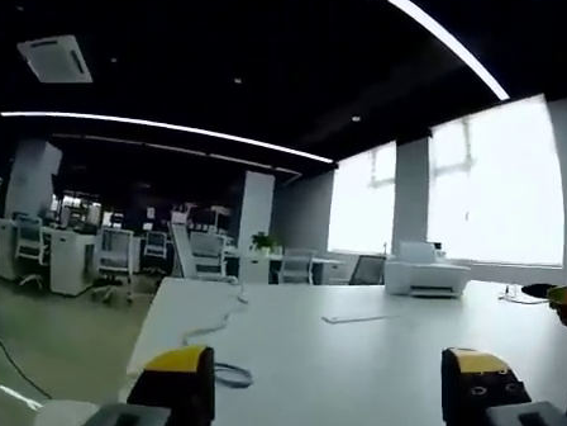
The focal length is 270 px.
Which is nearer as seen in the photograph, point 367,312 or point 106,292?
point 367,312

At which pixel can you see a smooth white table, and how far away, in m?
(334, 351), 0.432 m

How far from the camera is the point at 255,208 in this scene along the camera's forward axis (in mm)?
6021

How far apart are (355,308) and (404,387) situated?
0.519 meters

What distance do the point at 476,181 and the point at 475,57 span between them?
1462mm

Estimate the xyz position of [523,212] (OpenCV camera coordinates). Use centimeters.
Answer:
(234.0, -4.5, 182.6)

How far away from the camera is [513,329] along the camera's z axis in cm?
46.2

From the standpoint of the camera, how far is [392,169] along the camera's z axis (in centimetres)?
371.2

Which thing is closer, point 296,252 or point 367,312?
point 367,312

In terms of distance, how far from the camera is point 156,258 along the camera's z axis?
494.4cm

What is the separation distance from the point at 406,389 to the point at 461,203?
9.743 ft

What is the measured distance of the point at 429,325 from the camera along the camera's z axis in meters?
0.590

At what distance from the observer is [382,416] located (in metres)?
0.218

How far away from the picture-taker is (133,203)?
190.26 inches

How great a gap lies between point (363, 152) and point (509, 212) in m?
2.719

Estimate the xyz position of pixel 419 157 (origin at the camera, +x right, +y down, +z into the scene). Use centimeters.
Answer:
(179.9, -76.7, 317.8)

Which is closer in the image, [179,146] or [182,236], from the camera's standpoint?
[182,236]

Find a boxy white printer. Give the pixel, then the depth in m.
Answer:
(427,275), 1.072 m

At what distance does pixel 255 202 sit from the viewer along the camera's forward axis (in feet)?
19.799
